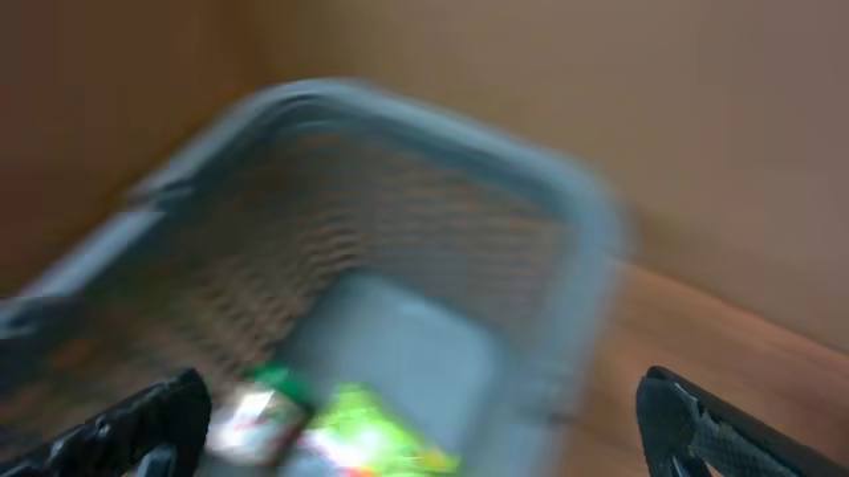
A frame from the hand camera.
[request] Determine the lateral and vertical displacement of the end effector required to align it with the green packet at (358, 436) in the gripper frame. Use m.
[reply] Left by 0.070 metres, then down by 0.307 metres.
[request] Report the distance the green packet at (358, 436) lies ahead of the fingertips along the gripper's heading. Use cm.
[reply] 23.9 centimetres.
